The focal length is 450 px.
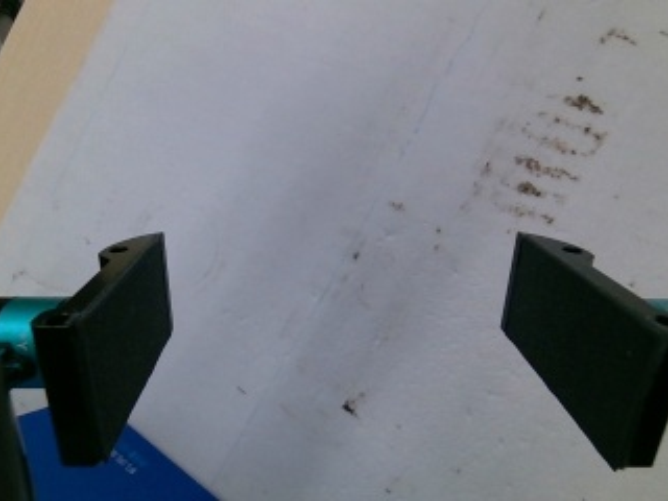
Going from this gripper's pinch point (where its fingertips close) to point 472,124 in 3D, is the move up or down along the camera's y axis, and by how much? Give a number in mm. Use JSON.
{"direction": "up", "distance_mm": 67}

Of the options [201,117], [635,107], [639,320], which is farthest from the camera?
[201,117]

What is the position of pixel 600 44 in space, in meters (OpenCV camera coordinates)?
(0.121, -0.094, 0.216)

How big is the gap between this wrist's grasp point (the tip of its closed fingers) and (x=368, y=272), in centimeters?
11.6

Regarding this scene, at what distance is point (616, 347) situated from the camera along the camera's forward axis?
3.08 inches

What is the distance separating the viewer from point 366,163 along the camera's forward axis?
0.232 meters

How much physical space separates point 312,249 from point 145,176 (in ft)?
0.362

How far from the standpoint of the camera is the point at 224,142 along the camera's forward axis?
0.248m

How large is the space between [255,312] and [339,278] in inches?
1.89

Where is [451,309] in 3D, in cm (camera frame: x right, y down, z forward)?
(5.5, 2.8, 21.9)

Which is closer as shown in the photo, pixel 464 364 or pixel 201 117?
pixel 464 364

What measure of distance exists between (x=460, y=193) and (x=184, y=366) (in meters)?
0.170

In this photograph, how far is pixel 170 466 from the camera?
0.238m

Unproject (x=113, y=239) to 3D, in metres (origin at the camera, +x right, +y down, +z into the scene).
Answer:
(-0.130, -0.007, 0.257)

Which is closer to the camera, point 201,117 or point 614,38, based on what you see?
point 614,38

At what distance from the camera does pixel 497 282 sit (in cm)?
21.6

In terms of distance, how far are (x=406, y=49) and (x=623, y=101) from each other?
10.2cm

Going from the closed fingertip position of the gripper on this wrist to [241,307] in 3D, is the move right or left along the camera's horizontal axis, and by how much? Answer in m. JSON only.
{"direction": "left", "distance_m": 0.051}

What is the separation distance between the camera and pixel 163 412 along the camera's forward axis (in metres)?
0.242

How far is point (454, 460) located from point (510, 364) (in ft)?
0.169

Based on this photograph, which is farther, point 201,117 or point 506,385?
point 201,117

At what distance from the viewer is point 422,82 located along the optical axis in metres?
0.230

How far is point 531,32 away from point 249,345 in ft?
0.682

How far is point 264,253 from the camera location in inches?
9.40

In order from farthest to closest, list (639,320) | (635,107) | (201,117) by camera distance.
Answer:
(201,117)
(635,107)
(639,320)

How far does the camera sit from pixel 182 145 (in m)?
0.253

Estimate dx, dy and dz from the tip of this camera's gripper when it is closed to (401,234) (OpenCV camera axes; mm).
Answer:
(32, -14, 113)
